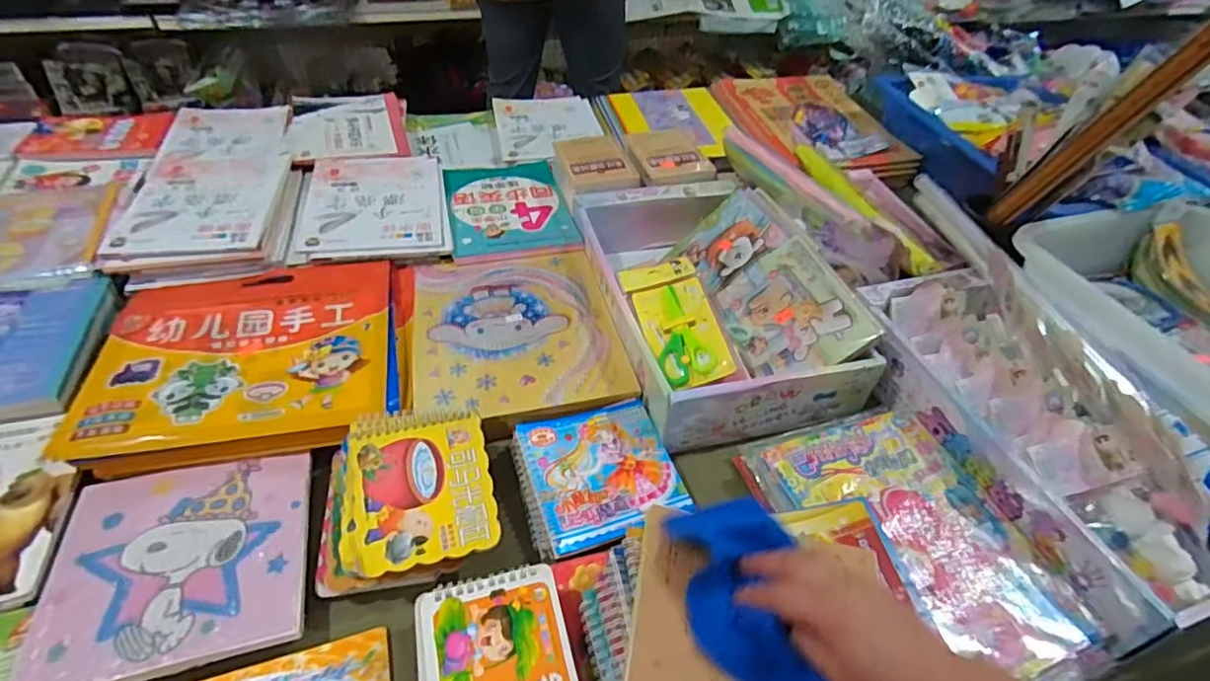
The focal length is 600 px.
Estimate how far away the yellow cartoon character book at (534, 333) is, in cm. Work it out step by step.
Opposite edges: (401, 367), (633, 367)
True size ~ 28.4 cm
Size in the image = 633 - 401 = 232 px
Distance from the camera = focal length * true size / size in the image = 600 * 28.4 / 232 = 73.4 cm
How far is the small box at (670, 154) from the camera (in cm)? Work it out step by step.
Opposite edges: (624, 136), (716, 177)
True size ~ 16.1 cm
Size in the image = sqrt((716 - 624)**2 + (177 - 136)**2) = 101 px
Distance from the camera = focal length * true size / size in the image = 600 * 16.1 / 101 = 95.6 cm
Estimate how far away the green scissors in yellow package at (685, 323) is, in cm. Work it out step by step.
Opposite edges: (652, 265), (705, 384)
True size ~ 15.1 cm
Size in the image = sqrt((705 - 652)**2 + (384 - 265)**2) = 130 px
Distance from the camera = focal length * true size / size in the image = 600 * 15.1 / 130 = 69.7 cm
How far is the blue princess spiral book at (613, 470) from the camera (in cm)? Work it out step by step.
Opposite edges: (522, 498), (672, 460)
True size ~ 15.7 cm
Size in the image = sqrt((672 - 522)**2 + (498 - 460)**2) = 155 px
Distance from the camera = focal length * true size / size in the image = 600 * 15.7 / 155 = 60.8 cm
